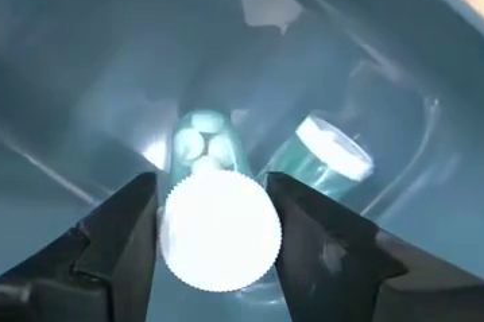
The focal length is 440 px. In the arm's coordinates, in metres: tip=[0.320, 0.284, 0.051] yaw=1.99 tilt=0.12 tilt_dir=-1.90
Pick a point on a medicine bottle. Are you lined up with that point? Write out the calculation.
Medicine bottle: pixel (219, 228)
Where the gripper would land: (219, 193)
Offset right in the image ≈ 0.000 m
Offset up in the image ≈ 0.003 m
Image right, in the arm's axes = (cos(yaw), sin(yaw)) = (cos(1.99), sin(1.99)) = (-0.407, 0.913)
Image up, in the arm's axes = (-sin(yaw), cos(yaw)) = (-0.913, -0.407)
Move = offset right · image right + offset up · image up = 0.000 · (-0.407, 0.913) + 0.003 · (-0.913, -0.407) = (-0.003, -0.001) m
Goal = tip + move = (0.320, 0.284) + (-0.003, -0.001) = (0.317, 0.283) m
Distance to move = √((-0.003)² + (-0.001)²) = 0.003 m
Lined up (within 0.02 m)? 0.003 < 0.02, so yes
